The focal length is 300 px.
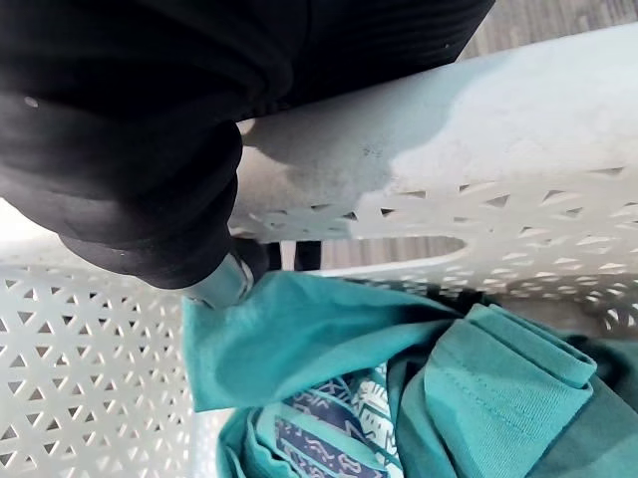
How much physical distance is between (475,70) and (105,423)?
0.728 ft

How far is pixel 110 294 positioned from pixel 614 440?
23.2 centimetres

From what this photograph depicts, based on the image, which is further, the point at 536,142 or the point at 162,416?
the point at 162,416

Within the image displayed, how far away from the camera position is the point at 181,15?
0.115ft

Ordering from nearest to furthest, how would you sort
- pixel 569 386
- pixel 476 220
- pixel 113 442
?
1. pixel 476 220
2. pixel 569 386
3. pixel 113 442

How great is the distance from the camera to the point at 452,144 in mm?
62

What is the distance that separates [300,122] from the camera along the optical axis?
0.248 ft

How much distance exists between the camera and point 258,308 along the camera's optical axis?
4.67 inches

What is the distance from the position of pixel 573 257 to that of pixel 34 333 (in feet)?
0.737

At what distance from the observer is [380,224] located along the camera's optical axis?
0.086 meters

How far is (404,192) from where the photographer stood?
0.222 ft

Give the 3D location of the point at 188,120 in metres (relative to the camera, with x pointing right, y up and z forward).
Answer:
(-0.018, 0.019, 0.044)

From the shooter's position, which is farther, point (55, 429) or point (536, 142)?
point (55, 429)

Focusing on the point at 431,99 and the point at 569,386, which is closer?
the point at 431,99

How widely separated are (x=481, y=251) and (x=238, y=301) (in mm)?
89

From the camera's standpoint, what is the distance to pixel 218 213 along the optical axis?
65mm

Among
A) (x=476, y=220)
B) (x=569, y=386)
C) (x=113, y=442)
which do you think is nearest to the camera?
(x=476, y=220)

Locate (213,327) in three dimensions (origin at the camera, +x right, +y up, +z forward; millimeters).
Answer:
(-37, -28, 115)

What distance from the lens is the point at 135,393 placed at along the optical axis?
0.183m

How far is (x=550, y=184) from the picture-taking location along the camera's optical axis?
6.3 centimetres

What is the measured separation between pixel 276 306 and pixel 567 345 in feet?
0.378

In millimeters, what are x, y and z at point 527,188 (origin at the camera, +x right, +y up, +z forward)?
(47, 14, 65)

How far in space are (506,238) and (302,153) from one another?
6.8 centimetres
